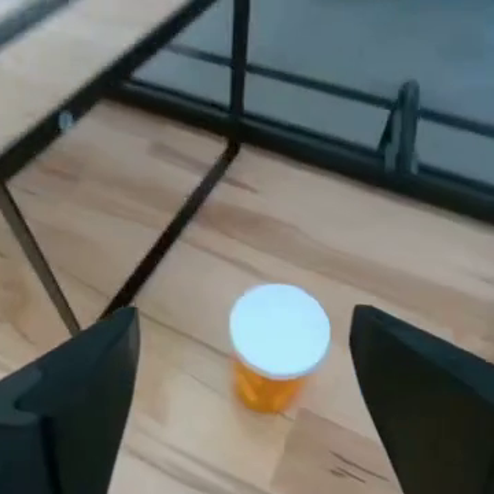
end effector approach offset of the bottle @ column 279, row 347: 7 centimetres.
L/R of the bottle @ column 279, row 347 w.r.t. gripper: Right.
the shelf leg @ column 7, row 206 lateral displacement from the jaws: Left 9 centimetres.
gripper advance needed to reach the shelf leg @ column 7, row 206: 7 centimetres.
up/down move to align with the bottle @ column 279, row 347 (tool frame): Down 5 centimetres.
